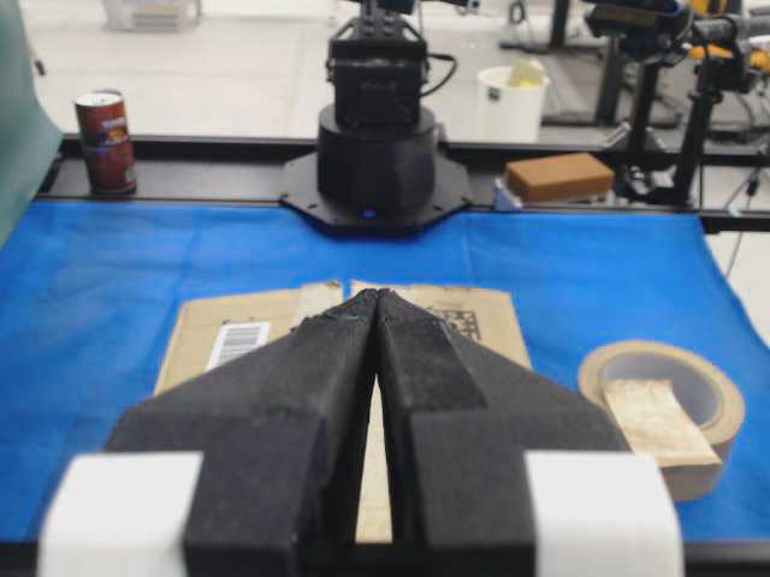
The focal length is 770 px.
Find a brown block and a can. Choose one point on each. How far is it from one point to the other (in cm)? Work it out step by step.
Brown block: at (561, 177), depth ≈ 80.3 cm
Can: at (107, 140), depth ≈ 81.6 cm
Offset across the image ≈ 48.2 cm
Depth offset = 81.6 - 80.3 = 1.3 cm
Total distance = √(offset across the image² + depth offset²) = √(48.2² + 1.3²) = 48.2 cm
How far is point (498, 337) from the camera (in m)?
0.45
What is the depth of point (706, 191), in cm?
85.3
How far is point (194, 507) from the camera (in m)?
0.06
